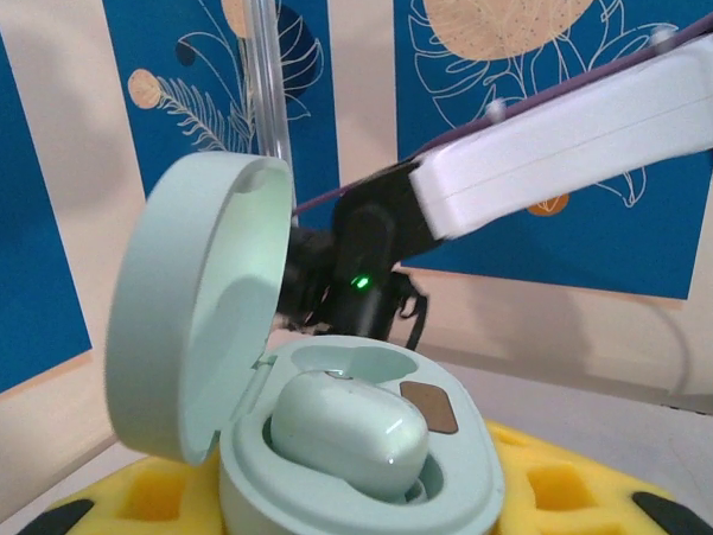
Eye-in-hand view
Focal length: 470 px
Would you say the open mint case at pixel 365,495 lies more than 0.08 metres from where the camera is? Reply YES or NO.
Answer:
NO
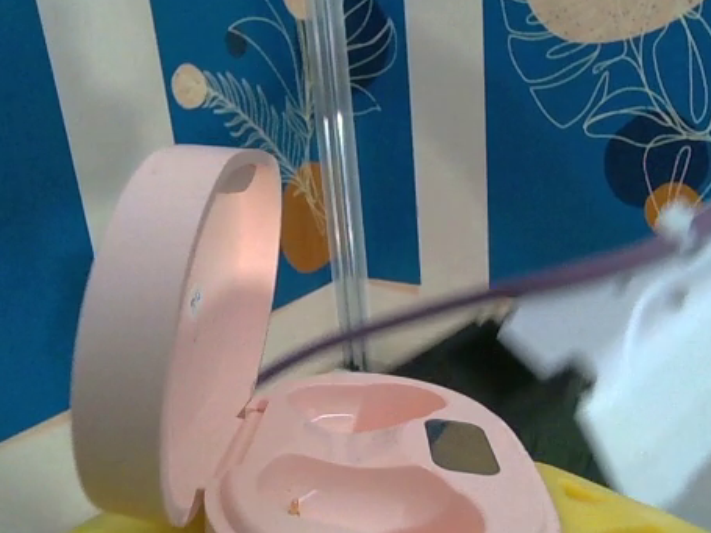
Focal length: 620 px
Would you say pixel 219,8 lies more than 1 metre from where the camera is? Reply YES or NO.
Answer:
NO
